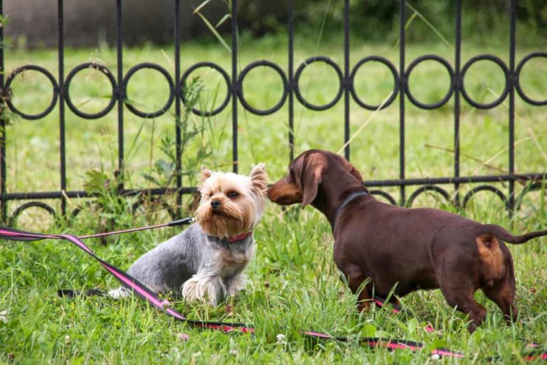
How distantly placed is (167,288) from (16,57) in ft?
50.2

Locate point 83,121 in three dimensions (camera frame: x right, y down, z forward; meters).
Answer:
(-2.10, -0.67, 16.06)

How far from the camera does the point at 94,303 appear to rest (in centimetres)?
691

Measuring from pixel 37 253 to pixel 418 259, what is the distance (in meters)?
2.73

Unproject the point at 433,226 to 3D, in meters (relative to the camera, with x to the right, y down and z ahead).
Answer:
(0.65, 0.18, 5.91)

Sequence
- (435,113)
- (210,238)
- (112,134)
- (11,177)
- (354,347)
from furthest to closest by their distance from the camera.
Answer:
(435,113), (112,134), (11,177), (210,238), (354,347)

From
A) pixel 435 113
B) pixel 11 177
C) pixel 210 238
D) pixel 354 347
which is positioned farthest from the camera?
pixel 435 113

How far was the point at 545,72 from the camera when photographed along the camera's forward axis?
19312 millimetres

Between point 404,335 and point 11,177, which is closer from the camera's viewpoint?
point 404,335

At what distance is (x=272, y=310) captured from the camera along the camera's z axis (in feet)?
21.2

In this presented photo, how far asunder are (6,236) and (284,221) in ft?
7.81

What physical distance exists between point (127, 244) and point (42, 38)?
17.5 m

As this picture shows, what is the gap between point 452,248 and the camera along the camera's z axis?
18.7ft

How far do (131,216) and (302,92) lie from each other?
374 inches

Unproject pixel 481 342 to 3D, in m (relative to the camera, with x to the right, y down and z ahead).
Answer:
(0.80, 0.61, 5.62)

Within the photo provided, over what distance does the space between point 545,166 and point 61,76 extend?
4.42 meters

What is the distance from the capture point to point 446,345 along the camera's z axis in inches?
223

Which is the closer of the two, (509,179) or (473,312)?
(473,312)

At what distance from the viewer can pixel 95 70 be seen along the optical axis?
8.80 metres

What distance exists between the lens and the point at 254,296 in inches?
272

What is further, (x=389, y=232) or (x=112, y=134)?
(x=112, y=134)

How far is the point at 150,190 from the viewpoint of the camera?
9.05m

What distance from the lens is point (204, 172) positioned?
7105 millimetres
